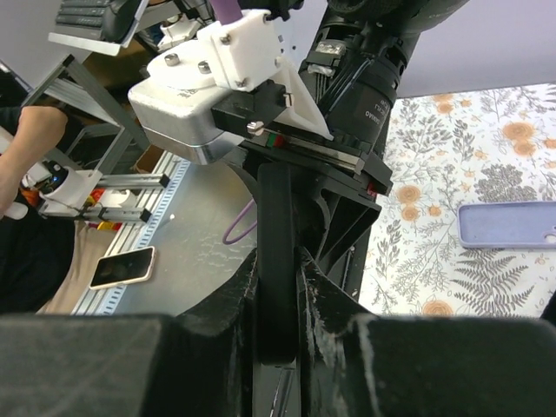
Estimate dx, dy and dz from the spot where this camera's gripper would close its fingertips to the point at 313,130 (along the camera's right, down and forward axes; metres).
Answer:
(0.016, -0.057, 0.006)

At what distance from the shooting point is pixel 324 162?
0.162m

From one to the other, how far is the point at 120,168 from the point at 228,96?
2.471 metres

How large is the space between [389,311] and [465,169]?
28.5 centimetres

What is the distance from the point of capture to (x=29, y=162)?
729 millimetres

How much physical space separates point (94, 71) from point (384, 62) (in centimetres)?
338.3

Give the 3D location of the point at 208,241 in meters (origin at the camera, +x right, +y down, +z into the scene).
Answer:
(-0.153, 0.063, 0.717)

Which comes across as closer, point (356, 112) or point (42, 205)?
point (356, 112)

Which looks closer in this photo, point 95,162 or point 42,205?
point 42,205

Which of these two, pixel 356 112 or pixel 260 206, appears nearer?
pixel 260 206

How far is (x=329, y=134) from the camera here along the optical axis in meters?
0.162

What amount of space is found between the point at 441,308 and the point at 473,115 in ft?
1.282

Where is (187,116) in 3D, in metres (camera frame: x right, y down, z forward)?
(-0.031, -0.031, 0.111)

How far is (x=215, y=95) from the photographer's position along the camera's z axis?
114mm

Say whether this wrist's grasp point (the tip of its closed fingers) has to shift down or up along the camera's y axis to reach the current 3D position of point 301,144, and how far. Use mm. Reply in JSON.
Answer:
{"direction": "up", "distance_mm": 52}

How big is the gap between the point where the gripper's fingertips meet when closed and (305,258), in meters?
0.027

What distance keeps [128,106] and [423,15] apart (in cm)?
293.5

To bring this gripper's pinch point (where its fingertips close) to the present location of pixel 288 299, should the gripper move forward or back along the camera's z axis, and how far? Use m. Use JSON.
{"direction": "back", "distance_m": 0.042}

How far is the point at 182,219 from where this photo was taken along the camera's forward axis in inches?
30.99

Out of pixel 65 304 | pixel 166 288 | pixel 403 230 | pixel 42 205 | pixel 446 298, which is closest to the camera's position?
pixel 446 298

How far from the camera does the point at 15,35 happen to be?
5.751 feet

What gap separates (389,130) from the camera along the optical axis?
70.6cm

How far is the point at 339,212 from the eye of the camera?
0.218 m

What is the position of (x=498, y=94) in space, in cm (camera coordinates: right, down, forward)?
(42.2, -23.0, 65.5)

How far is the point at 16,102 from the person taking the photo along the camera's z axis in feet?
5.961

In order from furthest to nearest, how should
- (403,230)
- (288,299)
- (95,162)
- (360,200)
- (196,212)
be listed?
1. (95,162)
2. (196,212)
3. (403,230)
4. (360,200)
5. (288,299)

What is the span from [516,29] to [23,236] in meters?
1.212
